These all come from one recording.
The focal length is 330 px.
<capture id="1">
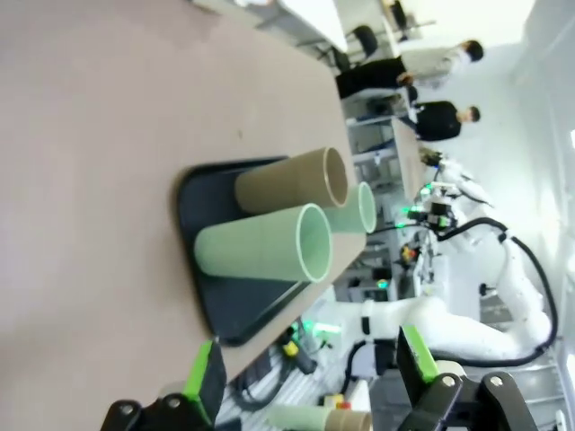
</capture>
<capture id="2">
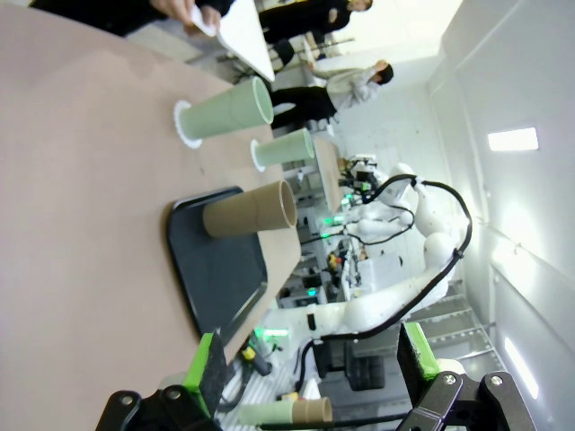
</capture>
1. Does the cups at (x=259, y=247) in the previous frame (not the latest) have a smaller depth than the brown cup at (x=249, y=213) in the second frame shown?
yes
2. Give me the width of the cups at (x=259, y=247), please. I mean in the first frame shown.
7.3 centimeters
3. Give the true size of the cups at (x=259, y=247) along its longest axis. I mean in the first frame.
17.3 centimeters
